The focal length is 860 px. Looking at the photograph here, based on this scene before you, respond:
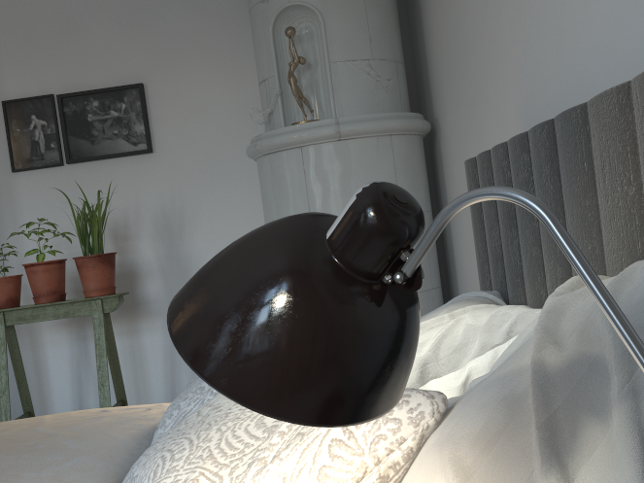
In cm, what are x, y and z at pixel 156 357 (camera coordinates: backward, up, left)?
(-411, -56, 80)

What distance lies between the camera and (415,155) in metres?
3.48

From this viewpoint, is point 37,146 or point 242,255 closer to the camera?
point 242,255

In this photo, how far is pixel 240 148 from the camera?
4.11 metres

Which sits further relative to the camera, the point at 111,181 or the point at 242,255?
the point at 111,181

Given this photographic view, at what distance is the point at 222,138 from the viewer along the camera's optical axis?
411cm

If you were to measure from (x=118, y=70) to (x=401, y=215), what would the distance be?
3.86 m

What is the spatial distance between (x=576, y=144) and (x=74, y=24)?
10.9 ft

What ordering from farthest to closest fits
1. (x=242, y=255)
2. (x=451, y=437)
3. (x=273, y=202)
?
(x=273, y=202)
(x=451, y=437)
(x=242, y=255)

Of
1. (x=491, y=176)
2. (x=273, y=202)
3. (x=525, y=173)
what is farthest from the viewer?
(x=273, y=202)

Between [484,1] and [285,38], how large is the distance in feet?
3.91

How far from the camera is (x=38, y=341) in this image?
4108 millimetres

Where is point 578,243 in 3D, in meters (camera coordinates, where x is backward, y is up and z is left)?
(-1.34, 0.00, -0.39)

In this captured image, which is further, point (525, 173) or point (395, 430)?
point (525, 173)

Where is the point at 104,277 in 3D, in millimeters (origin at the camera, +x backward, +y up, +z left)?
(-3591, -151, 916)

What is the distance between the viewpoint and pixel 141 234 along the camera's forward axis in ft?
13.5

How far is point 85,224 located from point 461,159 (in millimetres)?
1574

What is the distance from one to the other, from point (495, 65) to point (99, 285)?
1.94 m

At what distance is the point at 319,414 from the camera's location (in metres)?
0.48

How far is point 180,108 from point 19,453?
2880 mm

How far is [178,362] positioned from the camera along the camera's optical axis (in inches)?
162

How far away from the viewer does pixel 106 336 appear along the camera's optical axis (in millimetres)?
3723

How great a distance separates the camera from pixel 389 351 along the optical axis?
1.58ft
